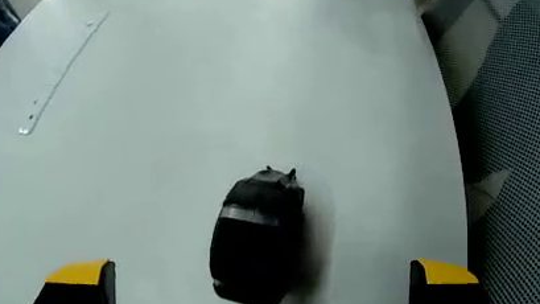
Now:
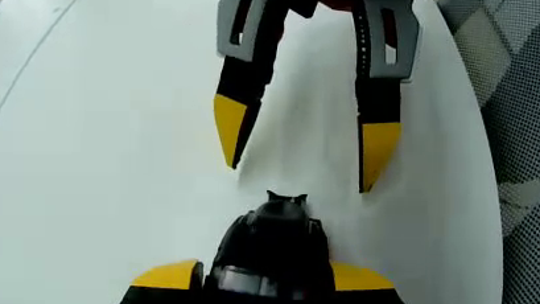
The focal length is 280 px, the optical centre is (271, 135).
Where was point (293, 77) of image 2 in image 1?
[295, 80]
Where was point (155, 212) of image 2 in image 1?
[188, 179]
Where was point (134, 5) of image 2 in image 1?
[165, 19]
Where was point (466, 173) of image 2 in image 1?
[433, 155]
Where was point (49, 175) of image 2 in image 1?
[99, 155]
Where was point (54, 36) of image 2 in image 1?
[94, 43]
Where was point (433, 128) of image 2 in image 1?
[406, 119]
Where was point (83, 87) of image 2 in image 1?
[127, 87]
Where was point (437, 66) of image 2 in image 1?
[416, 69]
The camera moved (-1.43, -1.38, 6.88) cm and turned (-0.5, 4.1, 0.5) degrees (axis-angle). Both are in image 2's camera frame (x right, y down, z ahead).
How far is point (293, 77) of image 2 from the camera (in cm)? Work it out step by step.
Match in image 1: (295, 80)
Lens distortion: small
With the camera's turn undone = (295, 80) rotated by (0.5, -4.1, -0.5) degrees = (274, 78)
Disparity in x = 274 − 293 = -19 px
Pixels from centre = 274 − 271 = 3 px
Depth = (focal length × move right − pixels from centre × move ahead) ÷ disparity = (280 × (-1.43) − 3 × 6.88) ÷ (-19) = (-400.4 − 20.64) ÷ (-19) = -421.04 ÷ (-19) = 22.2 cm
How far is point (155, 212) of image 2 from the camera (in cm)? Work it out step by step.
Match in image 1: (188, 179)
Lens distortion: too large to triangulate
Depth ≈ 17.8 cm
